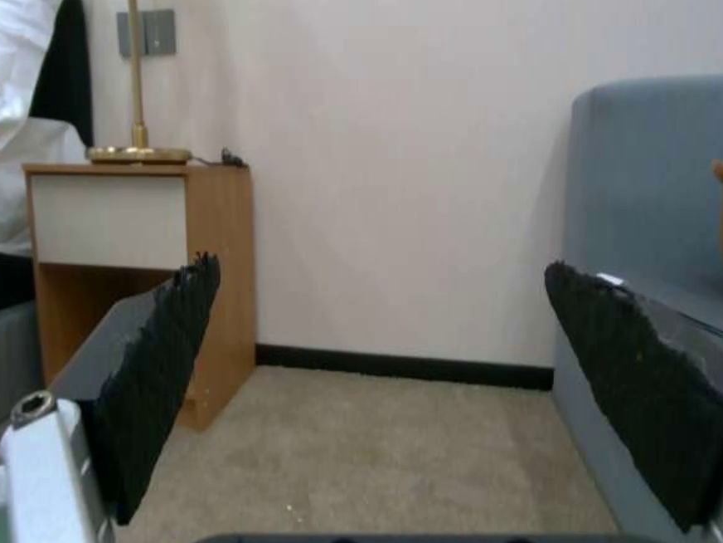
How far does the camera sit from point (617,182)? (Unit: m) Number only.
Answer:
0.857
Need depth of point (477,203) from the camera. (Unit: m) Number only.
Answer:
1.056
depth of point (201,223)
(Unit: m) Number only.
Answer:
0.862
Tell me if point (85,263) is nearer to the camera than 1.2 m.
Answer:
Yes
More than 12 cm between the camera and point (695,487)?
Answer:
No
